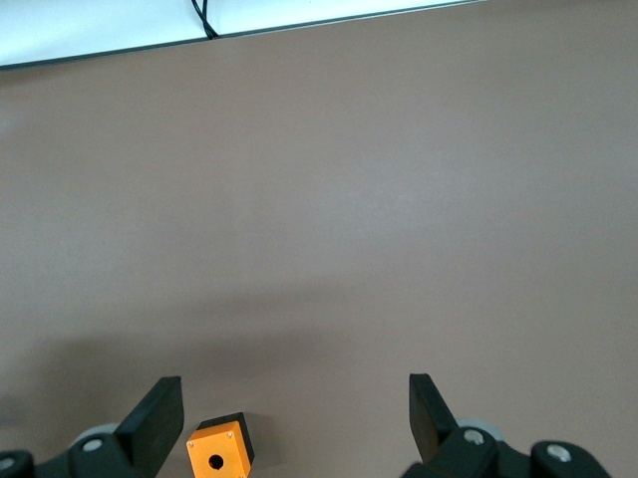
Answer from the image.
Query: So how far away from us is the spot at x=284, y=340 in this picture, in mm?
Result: 614
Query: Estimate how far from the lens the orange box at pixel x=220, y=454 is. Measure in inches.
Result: 21.8
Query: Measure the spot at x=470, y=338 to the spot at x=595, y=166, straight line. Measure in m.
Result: 0.331
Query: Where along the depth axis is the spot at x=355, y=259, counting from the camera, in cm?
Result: 60.9
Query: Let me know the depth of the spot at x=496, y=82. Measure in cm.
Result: 59.8
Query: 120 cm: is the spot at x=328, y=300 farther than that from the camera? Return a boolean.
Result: false
